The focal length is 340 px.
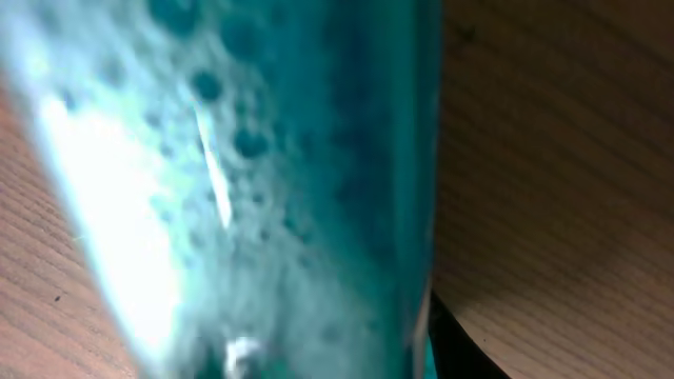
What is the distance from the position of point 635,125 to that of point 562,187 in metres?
0.019

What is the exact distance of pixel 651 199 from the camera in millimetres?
80

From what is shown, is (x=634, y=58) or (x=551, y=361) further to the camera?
(x=551, y=361)

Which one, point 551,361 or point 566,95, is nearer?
point 566,95

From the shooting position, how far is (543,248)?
0.087 m

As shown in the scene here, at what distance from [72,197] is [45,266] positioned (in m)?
0.029

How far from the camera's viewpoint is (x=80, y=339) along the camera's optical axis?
0.373 ft

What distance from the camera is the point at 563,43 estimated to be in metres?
0.072

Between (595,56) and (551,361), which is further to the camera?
(551,361)

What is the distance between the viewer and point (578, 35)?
71 millimetres

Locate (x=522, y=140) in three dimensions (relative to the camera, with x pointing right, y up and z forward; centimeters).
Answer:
(4.4, 1.1, 7.9)

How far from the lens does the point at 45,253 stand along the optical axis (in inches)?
4.10

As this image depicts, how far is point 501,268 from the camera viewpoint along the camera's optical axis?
0.090 meters

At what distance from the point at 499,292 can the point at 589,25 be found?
0.217ft

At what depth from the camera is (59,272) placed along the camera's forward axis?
106mm

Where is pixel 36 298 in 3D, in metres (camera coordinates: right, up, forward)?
(-0.097, -0.036, 0.111)

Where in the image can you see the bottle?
[295, 190]
